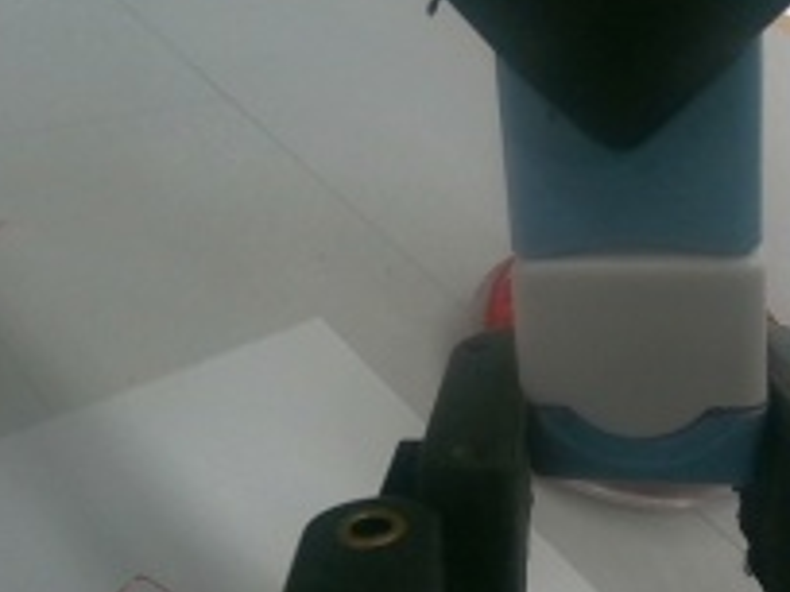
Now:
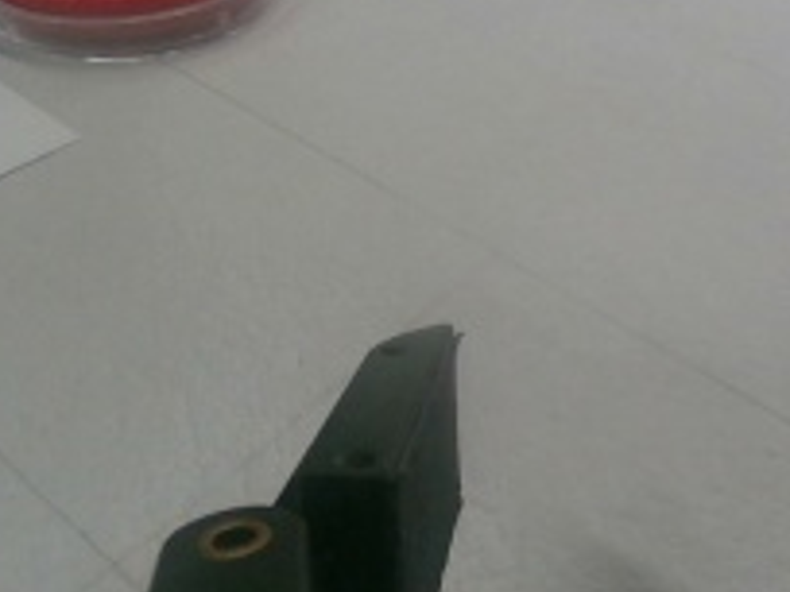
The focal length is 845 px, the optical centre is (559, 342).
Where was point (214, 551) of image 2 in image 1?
on the gripper
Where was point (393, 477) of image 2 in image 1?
on the gripper
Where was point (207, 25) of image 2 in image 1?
hidden
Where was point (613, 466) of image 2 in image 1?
out of view
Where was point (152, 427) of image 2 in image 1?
out of view
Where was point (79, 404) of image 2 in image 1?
out of view
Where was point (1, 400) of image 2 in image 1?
out of view
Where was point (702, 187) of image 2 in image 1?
out of view
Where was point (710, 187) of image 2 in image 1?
out of view
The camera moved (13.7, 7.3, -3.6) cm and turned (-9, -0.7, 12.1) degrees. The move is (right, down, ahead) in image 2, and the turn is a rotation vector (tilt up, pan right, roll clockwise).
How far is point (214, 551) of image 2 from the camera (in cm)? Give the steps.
Same point in image 1: it moves with the camera, so can't triangulate
Depth ≈ 6.4 cm
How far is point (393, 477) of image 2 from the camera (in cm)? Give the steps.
Same point in image 1: it moves with the camera, so can't triangulate
Depth ≈ 7.0 cm
